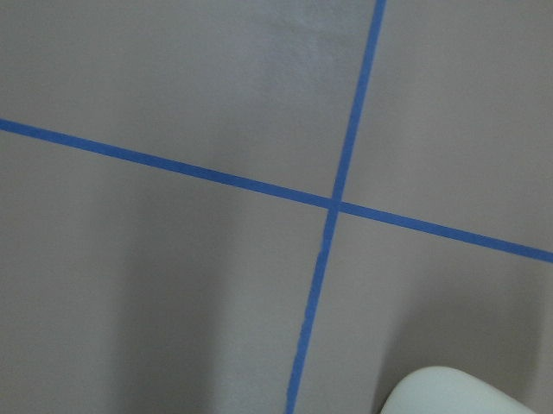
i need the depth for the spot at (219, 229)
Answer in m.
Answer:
0.371m
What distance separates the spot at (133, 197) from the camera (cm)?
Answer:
36.9cm
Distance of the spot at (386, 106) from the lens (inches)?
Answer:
15.1in
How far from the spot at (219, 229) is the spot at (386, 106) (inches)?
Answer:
7.8in
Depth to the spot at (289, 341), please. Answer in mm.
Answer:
370mm
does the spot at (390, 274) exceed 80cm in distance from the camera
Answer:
No
